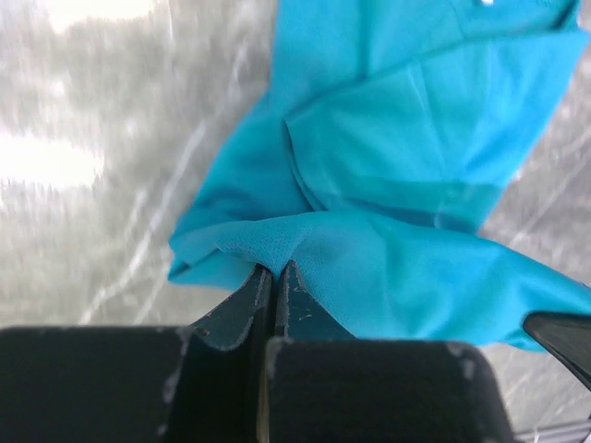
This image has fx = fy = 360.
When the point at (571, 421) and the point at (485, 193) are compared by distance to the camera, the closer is the point at (485, 193).
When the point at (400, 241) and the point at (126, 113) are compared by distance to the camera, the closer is the point at (126, 113).
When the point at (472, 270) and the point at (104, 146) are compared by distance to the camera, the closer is the point at (104, 146).
